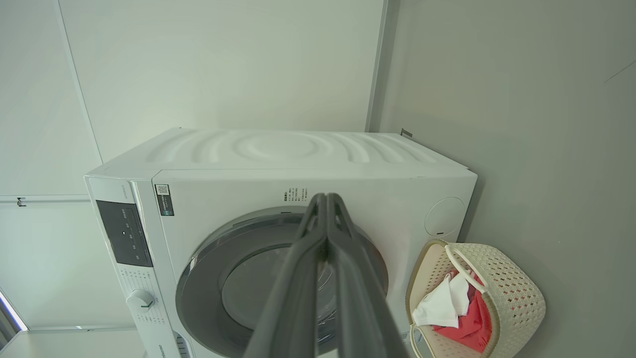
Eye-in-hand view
Input: How far back from the lens is pixel (248, 69)? No need to be exact.
Output: 776 mm from the camera.
Input: I want the one farther from the camera, pixel (186, 217) or pixel (167, 62).
Output: Pixel (167, 62) sits farther back.
Input: What's the distance to pixel (92, 108) from the camera position? No need to be exact.
Output: Its depth is about 734 mm.
Input: 480 mm — is pixel (162, 80) closer than that to the camera? Reply YES or NO.
Output: NO
